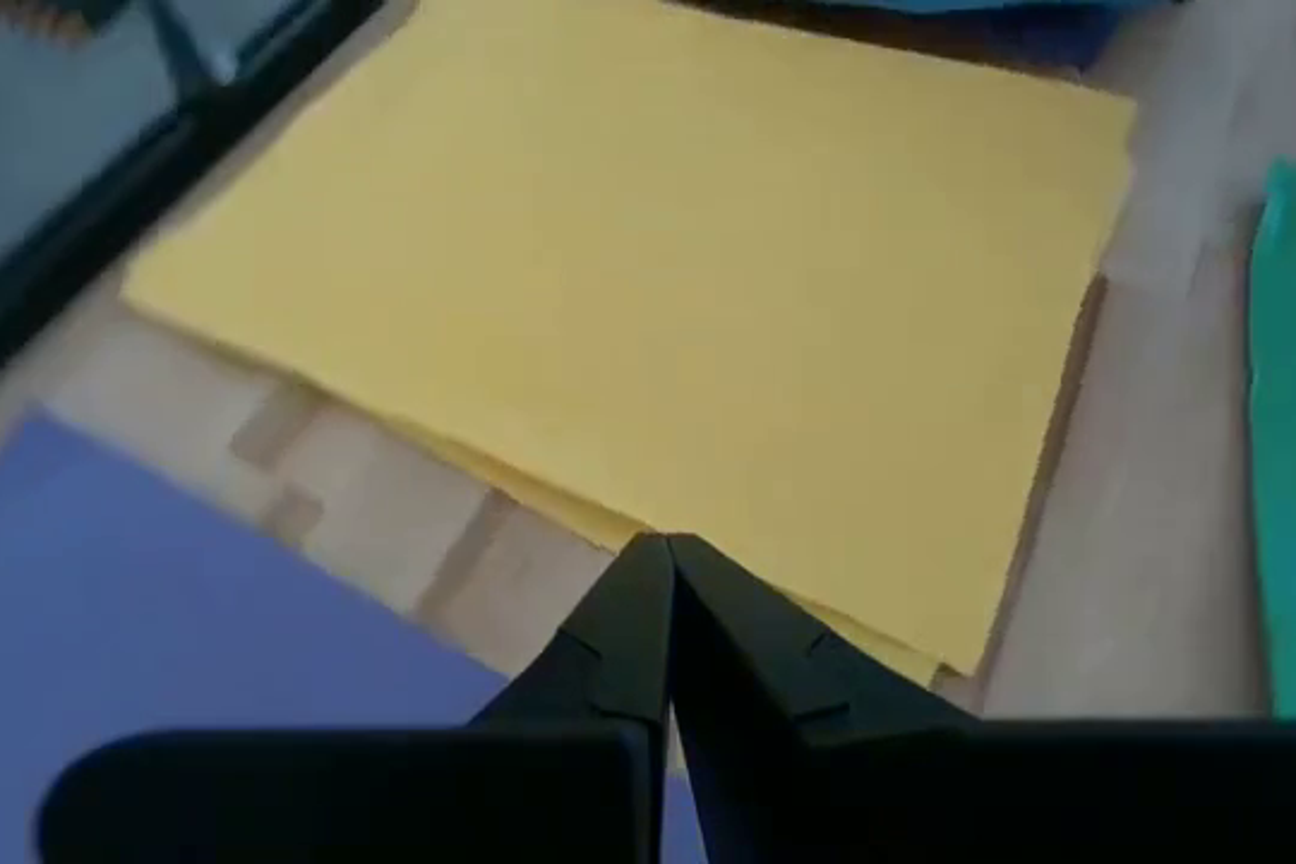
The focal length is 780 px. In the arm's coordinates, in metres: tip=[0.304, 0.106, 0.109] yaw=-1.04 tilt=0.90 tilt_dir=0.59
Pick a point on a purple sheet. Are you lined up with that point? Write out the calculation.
Purple sheet: at (97, 615)
Where the gripper would land if it went straight down: (678, 737)
Gap right in the picture ≈ -0.174 m
Gap up in the picture ≈ 0.036 m
Picture right, in the arm's axes = (cos(yaw), sin(yaw)) = (cos(-1.04), sin(-1.04)) = (0.506, -0.862)
Picture up, in the arm's axes = (-sin(yaw), cos(yaw)) = (0.862, 0.506)
Move = gap right × picture right + gap up × picture up = -0.174 × (0.506, -0.862) + 0.036 × (0.862, 0.506) = (-0.057, 0.168) m
New position = tip + move = (0.304, 0.106) + (-0.057, 0.168) = (0.247, 0.274) m
Length of the move = √((-0.057)² + 0.168²) = 0.177 m
Lined up (within 0.02 m)? 0.177 ≥ 0.02, so no
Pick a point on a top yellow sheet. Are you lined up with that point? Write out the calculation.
Top yellow sheet: at (678, 248)
Where the gripper would land if it went straight down: (678, 737)
Gap right in the picture ≈ 0.008 m
Gap up in the picture ≈ 0.175 m
Picture right, in the arm's axes = (cos(yaw), sin(yaw)) = (cos(-1.04), sin(-1.04)) = (0.506, -0.862)
Picture up, in the arm's axes = (-sin(yaw), cos(yaw)) = (0.862, 0.506)
Move = gap right × picture right + gap up × picture up = 0.008 × (0.506, -0.862) + 0.175 × (0.862, 0.506) = (0.155, 0.082) m
New position = tip + move = (0.304, 0.106) + (0.155, 0.082) = (0.459, 0.188) m
Length of the move = √(0.155² + 0.082²) = 0.175 m
Lined up (within 0.02 m)? 0.175 ≥ 0.02, so no
